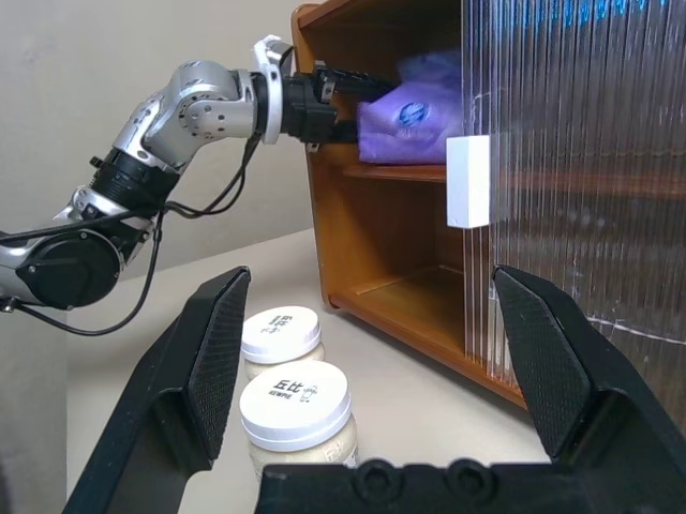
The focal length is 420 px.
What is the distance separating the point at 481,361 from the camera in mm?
297

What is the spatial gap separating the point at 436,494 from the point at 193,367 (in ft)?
0.141

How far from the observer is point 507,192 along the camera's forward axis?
23.9cm

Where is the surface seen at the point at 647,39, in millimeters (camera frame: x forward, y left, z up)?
(167, -124, 86)

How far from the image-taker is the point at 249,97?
1.132ft

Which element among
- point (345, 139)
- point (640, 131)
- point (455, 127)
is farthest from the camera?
point (345, 139)

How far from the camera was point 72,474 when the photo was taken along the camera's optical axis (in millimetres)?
292

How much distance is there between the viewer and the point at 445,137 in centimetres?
32.1

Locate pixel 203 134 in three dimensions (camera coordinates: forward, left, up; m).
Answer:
(0.348, 0.110, 0.100)

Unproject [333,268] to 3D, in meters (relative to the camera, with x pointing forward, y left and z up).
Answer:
(0.445, 0.004, -0.013)

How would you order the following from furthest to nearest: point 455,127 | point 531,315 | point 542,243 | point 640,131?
point 455,127 > point 542,243 > point 640,131 > point 531,315

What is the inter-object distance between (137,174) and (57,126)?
0.651m

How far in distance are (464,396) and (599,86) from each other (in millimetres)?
222

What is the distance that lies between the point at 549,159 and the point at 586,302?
77 mm

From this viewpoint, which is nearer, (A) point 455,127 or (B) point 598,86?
(B) point 598,86

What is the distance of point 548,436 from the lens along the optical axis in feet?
0.258

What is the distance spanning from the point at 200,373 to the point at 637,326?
0.694 feet

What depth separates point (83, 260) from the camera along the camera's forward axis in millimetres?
329

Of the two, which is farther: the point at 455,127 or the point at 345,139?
the point at 345,139

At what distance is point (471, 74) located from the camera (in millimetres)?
236

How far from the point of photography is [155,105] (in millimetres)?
343

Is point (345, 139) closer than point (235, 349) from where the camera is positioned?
No
